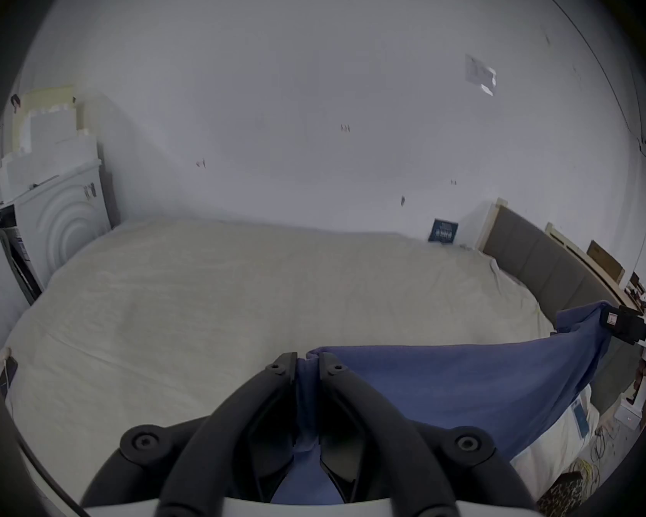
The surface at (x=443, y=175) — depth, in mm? 958
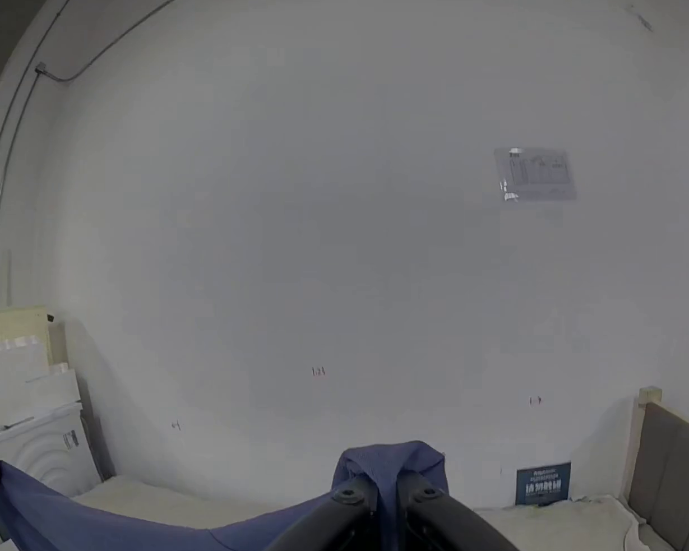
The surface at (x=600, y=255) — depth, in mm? 690
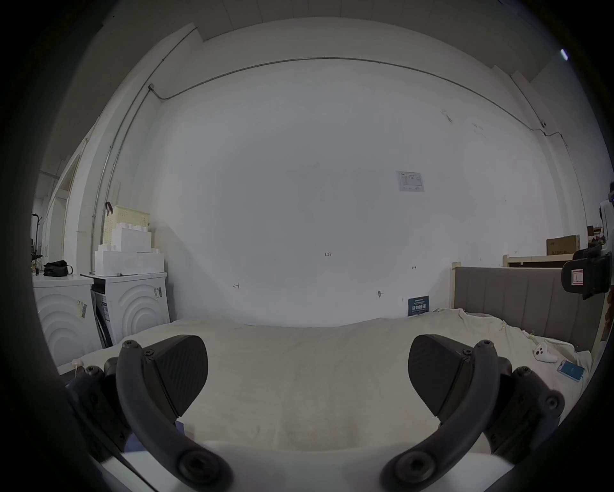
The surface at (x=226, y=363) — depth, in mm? 593
